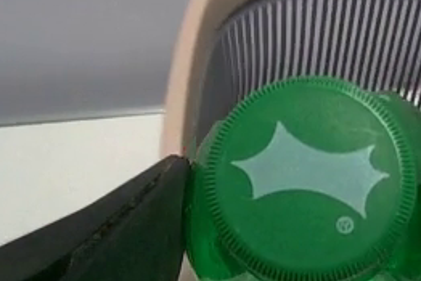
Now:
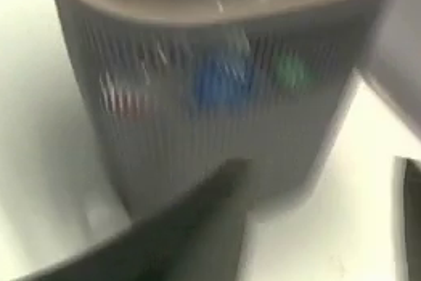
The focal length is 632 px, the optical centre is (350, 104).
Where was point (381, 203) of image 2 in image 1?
out of view
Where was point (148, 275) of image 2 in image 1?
on the gripper
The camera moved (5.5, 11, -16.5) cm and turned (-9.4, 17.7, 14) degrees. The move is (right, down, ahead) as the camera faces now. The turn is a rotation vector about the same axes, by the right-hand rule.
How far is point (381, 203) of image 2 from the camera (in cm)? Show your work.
Match in image 1: out of view, so can't triangulate
Estimated depth ≈ 63.7 cm
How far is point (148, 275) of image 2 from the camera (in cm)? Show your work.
Match in image 1: it moves with the camera, so can't triangulate
Estimated depth ≈ 8.3 cm
